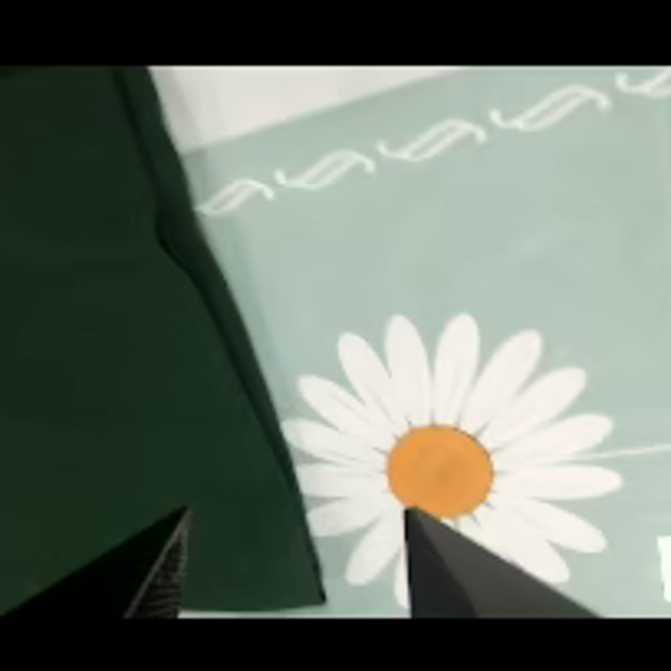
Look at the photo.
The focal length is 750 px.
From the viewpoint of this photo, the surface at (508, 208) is 0.249 m away.
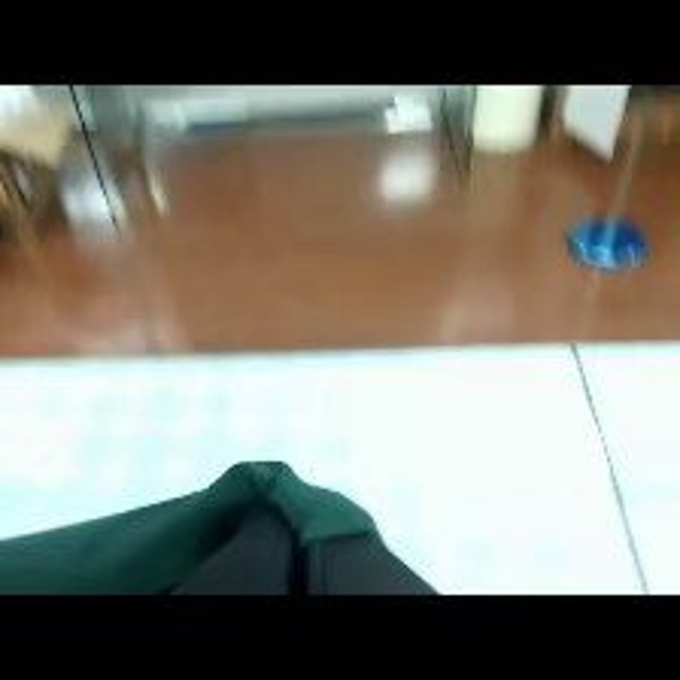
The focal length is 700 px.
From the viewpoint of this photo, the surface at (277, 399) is 0.919 m away.
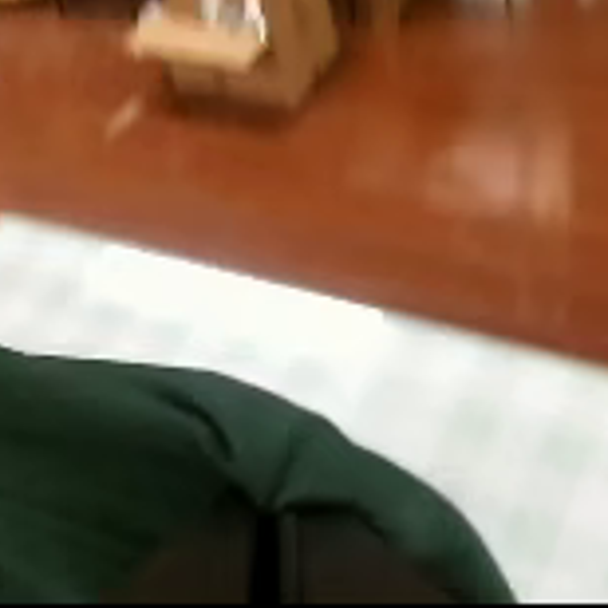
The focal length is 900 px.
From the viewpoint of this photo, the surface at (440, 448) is 0.728 m away.
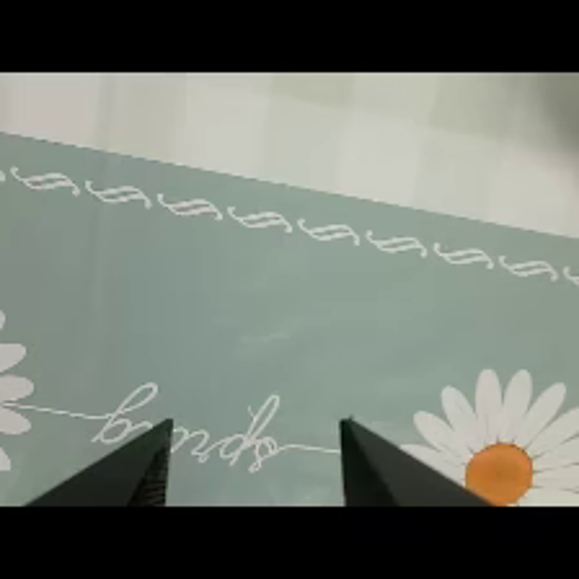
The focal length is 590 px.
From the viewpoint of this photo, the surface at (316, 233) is 0.302 m away.
